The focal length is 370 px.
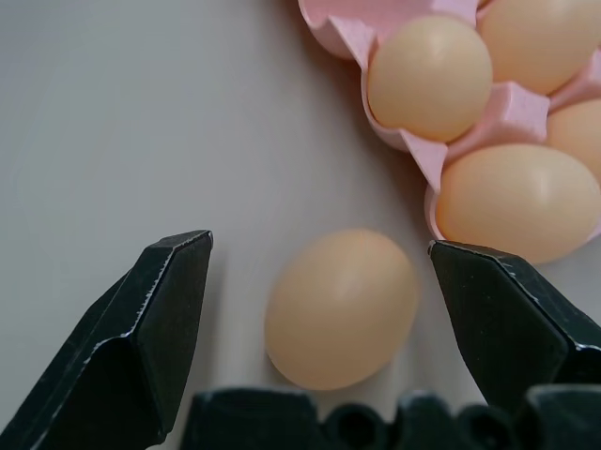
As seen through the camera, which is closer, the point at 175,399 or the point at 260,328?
the point at 175,399

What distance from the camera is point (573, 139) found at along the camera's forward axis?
0.124 meters

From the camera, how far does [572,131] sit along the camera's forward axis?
4.92 inches

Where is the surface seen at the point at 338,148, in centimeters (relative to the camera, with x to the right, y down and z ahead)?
(1.7, -3.0, 14.5)

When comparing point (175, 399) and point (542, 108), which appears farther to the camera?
point (542, 108)

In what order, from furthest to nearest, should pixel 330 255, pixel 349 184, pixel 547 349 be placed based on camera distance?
pixel 349 184, pixel 330 255, pixel 547 349

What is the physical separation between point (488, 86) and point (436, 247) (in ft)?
0.181

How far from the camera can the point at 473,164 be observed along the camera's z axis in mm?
115

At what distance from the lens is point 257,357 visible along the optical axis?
11.2cm

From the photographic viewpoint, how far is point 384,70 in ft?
0.382

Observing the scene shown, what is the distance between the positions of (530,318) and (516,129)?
0.083 m

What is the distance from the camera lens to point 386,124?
11.9 centimetres

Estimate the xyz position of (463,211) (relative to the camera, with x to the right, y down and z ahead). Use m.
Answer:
(0.051, -0.004, 0.113)

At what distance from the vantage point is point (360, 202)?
0.139 metres

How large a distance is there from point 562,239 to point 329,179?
0.251 ft

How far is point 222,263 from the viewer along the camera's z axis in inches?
4.73

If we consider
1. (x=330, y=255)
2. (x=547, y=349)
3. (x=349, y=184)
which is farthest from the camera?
(x=349, y=184)

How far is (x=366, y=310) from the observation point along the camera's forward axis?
94 millimetres

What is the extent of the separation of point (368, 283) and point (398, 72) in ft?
0.217

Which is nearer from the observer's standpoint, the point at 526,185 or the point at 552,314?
the point at 552,314

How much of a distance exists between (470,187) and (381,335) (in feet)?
0.176

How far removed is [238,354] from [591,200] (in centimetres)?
11.3

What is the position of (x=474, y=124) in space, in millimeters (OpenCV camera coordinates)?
(62, -35, 127)
